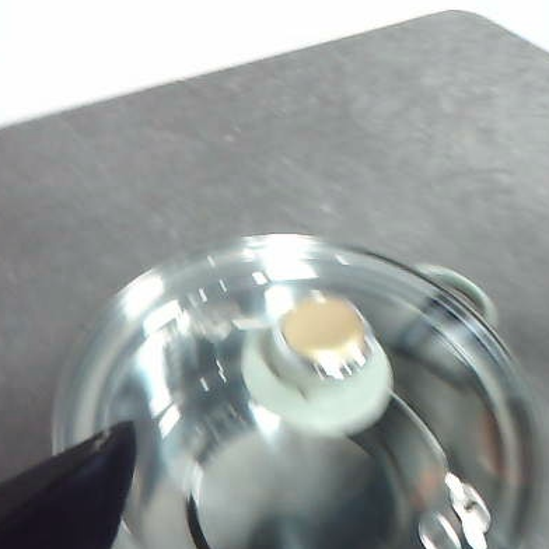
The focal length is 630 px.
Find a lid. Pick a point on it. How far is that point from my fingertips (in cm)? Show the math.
Where the fingertips would meet: at (351, 438), depth: about 13.3 cm
Lid: at (331, 492), depth: about 41.9 cm
Forward = object depth - fingertip depth = 41.9 - 13.3 = 28.6 cm
Right of the fingertips: about -1.4 cm
Down from the fingertips: about 9.3 cm
Total distance = sqrt(forward^2 + right^2 + down^2) = sqrt(28.6^2 + (-1.4)^2 + 9.3^2) = 30.1 cm
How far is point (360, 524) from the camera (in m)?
0.405
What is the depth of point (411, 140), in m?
0.775
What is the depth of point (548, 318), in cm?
59.4
